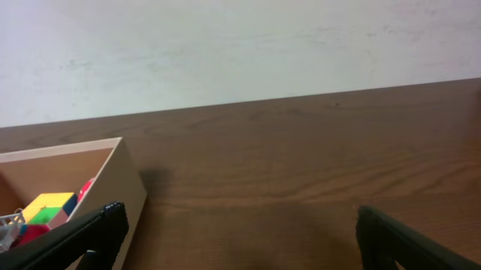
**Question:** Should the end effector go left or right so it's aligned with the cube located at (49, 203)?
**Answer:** left

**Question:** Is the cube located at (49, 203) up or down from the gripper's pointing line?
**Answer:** down

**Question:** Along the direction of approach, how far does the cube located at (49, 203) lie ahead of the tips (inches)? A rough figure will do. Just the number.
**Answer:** 6

